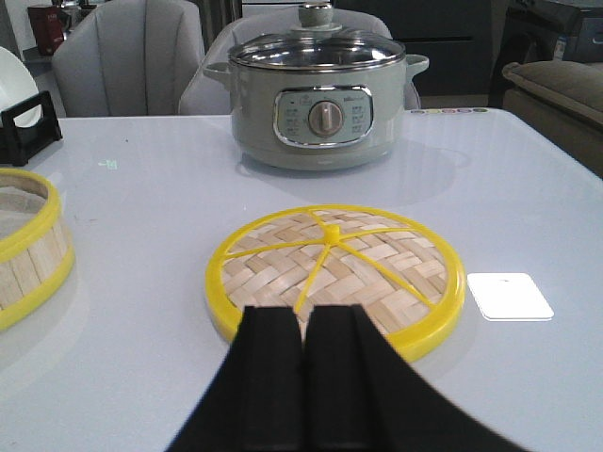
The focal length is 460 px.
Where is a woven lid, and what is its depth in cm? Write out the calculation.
Pixel: (302, 258)
Edge pixels: (209, 263), (464, 292)
Size in pixels = √((464 - 209)² + (292 - 263)²) = 257 px
True size ≈ 21.3 cm
Distance from the camera = focal length × true size / size in pixels = 460 × 21.3 / 257 = 38.1 cm
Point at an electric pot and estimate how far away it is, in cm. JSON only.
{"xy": [317, 89], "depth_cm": 53.7}
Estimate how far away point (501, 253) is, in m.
0.45
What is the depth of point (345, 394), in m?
0.08
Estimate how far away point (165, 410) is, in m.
0.30
